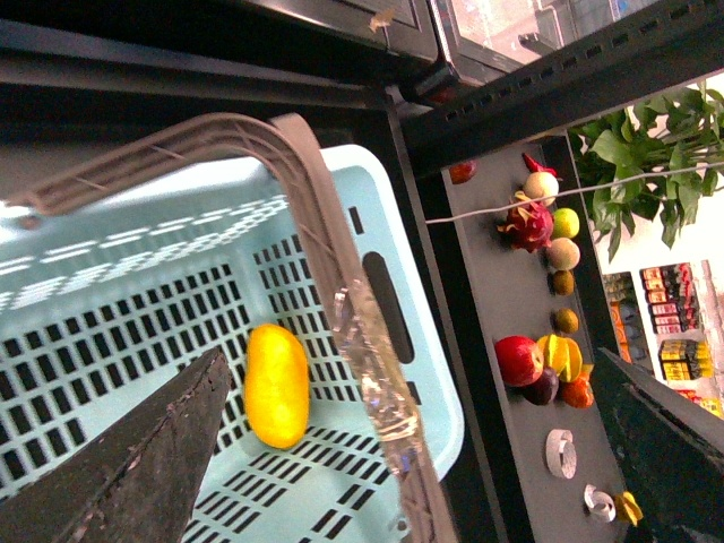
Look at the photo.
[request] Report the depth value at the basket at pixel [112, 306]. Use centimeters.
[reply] 39.7 cm
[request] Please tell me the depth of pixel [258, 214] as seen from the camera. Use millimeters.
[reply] 386 mm
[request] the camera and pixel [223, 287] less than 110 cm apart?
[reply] yes
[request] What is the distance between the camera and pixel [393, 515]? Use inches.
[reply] 13.4 in
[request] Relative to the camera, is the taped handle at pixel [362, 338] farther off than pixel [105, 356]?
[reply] no
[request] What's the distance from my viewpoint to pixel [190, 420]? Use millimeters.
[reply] 83 mm
